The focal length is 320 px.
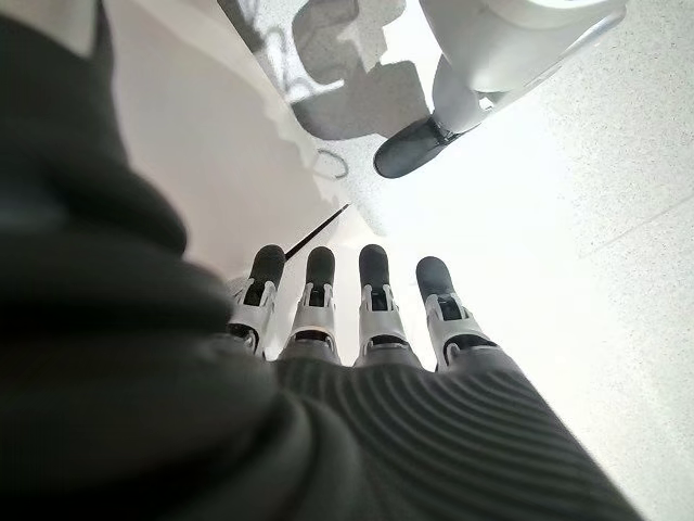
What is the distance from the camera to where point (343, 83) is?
1.697 feet

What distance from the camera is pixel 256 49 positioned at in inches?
20.70

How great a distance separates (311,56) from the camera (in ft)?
1.688

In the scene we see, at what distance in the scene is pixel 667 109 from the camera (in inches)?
17.42

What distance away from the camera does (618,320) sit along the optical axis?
54.1 cm

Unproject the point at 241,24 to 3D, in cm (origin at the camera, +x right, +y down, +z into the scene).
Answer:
(-12.5, -38.1, 51.7)

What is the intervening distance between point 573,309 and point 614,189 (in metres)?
0.202

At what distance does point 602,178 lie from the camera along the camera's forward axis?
0.485m

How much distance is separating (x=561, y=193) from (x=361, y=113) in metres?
0.336

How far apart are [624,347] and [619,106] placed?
39.3 centimetres

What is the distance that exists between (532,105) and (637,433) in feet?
2.042

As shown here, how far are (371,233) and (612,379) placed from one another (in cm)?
50.9

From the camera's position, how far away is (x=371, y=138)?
53.4 centimetres

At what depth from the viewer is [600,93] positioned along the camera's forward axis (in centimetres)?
45.6

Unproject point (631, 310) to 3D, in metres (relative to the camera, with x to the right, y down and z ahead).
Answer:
(0.519, 0.080, 0.533)

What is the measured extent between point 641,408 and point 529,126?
1.792 feet

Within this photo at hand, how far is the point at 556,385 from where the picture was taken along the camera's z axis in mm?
590

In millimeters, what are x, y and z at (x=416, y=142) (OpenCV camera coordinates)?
(142, -175, 471)
